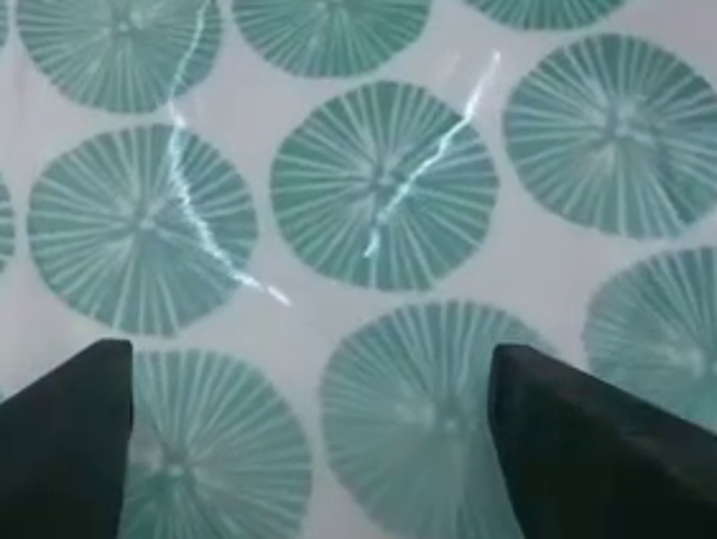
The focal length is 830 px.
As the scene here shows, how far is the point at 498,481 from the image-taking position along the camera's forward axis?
10.3cm

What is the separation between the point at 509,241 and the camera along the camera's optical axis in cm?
11.4

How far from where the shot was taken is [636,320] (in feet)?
0.367

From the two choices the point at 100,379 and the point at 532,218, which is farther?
the point at 532,218

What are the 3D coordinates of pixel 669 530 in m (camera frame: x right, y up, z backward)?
(0.026, -0.022, -0.075)

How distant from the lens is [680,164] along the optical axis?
121mm

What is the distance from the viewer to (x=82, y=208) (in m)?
0.107

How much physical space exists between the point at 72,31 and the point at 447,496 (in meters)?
0.083

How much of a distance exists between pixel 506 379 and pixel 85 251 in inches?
2.19

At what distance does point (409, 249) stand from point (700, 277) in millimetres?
38

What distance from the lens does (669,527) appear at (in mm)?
75

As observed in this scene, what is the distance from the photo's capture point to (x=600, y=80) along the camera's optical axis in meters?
0.125

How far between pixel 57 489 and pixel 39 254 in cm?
4.1

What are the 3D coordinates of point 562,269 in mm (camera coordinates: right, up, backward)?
(26, 0, -113)

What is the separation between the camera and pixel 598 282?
11.3 centimetres

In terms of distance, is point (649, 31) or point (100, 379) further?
point (649, 31)

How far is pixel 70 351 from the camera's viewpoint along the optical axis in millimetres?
100

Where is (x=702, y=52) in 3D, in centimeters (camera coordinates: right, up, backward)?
(5.0, 3.2, -12.9)

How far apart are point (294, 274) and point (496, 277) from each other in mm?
26

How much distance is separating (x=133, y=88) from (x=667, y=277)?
7.7 cm
